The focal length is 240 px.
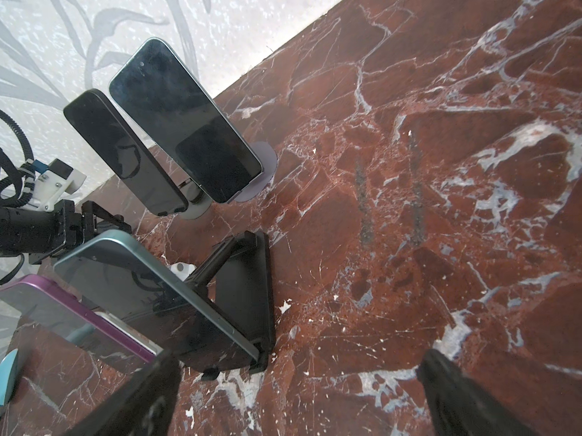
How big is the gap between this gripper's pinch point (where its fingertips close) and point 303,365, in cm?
12.9

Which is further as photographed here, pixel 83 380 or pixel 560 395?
pixel 83 380

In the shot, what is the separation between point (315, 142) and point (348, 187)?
0.256ft

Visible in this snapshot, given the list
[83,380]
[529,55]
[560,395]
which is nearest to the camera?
[560,395]

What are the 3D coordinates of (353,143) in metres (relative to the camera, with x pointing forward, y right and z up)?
(0.263, 0.067, 0.075)

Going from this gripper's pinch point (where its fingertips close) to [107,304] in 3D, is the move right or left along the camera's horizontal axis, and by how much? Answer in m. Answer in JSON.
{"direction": "left", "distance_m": 0.130}

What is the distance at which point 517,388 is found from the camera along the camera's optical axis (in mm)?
138

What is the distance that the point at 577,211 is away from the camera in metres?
0.152

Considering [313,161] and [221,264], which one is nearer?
[221,264]

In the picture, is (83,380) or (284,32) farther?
(284,32)

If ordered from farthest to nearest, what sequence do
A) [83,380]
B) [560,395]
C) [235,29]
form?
[235,29] → [83,380] → [560,395]

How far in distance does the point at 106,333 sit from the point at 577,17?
0.462 meters

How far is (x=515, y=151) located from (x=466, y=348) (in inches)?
5.52

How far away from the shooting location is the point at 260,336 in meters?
0.224

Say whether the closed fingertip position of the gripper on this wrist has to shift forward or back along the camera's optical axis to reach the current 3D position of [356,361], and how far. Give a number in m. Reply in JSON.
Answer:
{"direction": "forward", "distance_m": 0.092}

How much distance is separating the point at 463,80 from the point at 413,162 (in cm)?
8.8

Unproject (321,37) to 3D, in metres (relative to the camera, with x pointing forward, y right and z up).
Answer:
(0.366, 0.045, 0.251)

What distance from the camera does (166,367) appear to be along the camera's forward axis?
0.086m

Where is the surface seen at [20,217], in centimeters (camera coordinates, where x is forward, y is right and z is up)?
(33.2, -35.6, 0.1)

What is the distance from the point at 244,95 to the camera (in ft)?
1.375

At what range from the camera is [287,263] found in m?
0.251

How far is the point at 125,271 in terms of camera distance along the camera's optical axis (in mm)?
151

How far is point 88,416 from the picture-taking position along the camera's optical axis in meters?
0.065

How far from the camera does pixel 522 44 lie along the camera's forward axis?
0.684ft

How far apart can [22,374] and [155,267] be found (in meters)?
0.579

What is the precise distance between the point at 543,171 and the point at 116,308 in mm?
315

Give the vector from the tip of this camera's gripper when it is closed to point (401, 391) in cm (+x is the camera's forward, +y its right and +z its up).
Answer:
(7.1, 7.4, -6.0)
